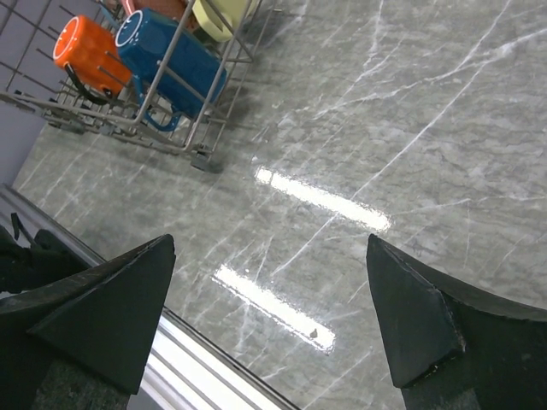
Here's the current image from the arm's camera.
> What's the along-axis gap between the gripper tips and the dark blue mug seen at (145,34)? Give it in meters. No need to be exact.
Estimated 0.28 m.
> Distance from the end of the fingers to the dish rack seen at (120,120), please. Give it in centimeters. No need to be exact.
Roughly 25 cm.
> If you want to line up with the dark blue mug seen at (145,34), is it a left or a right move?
Left!
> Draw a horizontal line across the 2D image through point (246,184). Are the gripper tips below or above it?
The gripper tips appear below point (246,184) in the 2D image.
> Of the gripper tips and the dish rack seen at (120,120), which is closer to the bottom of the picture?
The gripper tips are closer to the bottom edge than the dish rack seen at (120,120).
